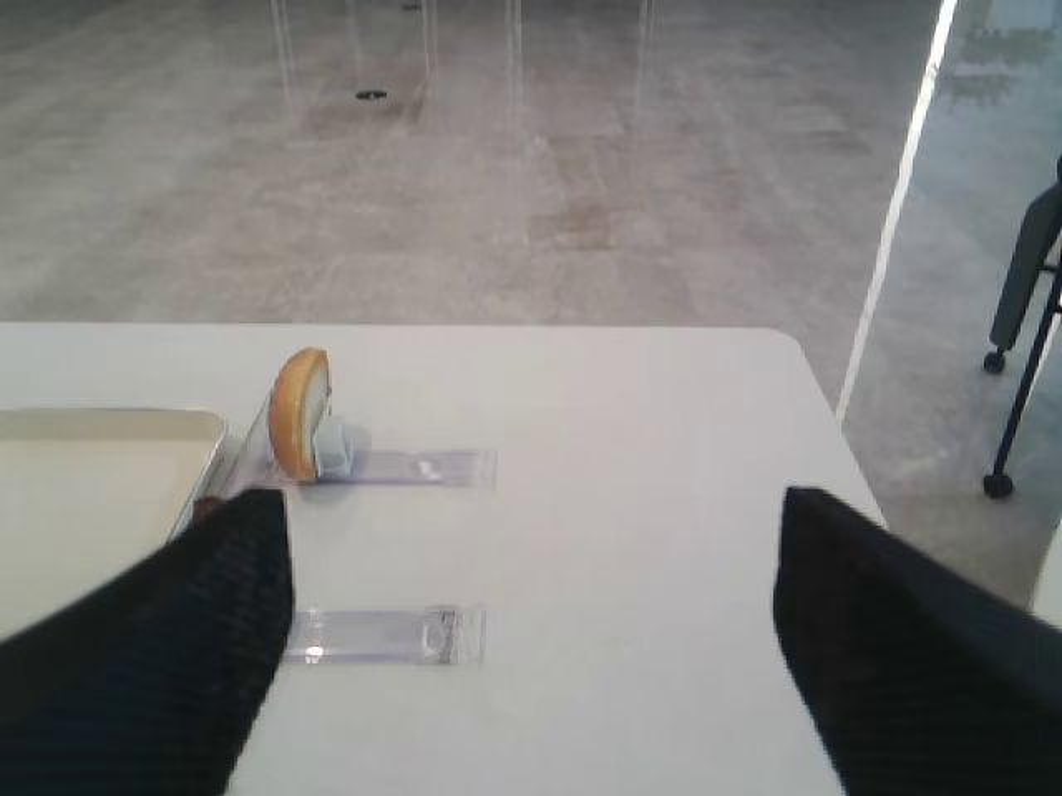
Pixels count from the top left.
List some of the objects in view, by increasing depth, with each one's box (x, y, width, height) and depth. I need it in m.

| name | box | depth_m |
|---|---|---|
| clear plastic strip | [284, 605, 202, 60] | 0.482 |
| bread slice | [269, 348, 61, 133] | 0.537 |
| beige tray | [0, 410, 226, 228] | 0.582 |
| clear plastic strip | [222, 405, 274, 93] | 0.611 |

